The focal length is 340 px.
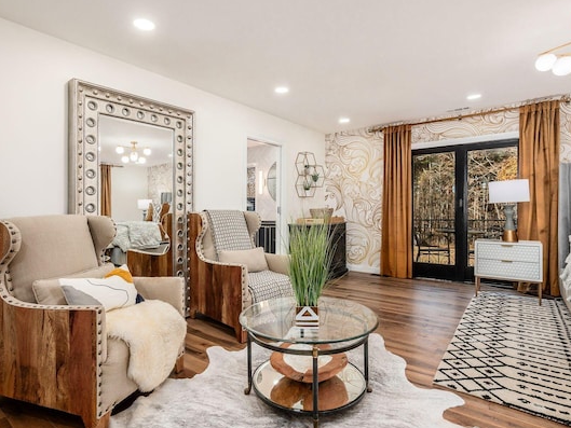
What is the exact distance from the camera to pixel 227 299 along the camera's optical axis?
112 inches

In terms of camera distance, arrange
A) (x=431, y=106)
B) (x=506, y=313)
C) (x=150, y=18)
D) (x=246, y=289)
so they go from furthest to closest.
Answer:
1. (x=431, y=106)
2. (x=506, y=313)
3. (x=246, y=289)
4. (x=150, y=18)

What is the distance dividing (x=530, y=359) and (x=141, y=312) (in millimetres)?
2560

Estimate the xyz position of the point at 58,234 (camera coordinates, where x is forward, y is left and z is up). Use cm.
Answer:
(202, 139, -13)

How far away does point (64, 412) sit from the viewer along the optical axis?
1.70 meters

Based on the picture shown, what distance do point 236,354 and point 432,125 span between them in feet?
13.9

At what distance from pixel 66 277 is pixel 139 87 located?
1.91 metres

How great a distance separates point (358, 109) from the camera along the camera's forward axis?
4.48 meters

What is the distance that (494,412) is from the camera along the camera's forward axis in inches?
69.5

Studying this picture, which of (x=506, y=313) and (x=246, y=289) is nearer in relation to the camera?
(x=246, y=289)

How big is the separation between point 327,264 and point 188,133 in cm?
227

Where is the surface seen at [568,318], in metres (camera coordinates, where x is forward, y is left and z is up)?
(3.24, -2.63, -0.98)

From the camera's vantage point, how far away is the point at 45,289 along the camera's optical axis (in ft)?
5.64

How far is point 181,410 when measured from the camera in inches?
67.4

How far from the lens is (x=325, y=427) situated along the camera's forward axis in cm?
159

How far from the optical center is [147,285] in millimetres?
2119

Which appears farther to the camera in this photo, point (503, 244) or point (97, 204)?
point (503, 244)

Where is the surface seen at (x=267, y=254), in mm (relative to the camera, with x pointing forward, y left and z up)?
(3454, 194, -422)

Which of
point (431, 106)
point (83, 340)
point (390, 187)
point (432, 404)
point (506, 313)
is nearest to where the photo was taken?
point (83, 340)

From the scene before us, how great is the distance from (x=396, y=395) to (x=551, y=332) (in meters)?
1.87

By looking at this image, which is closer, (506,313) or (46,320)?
(46,320)

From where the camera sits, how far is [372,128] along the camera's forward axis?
5.42 m

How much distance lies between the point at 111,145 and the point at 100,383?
1968 mm
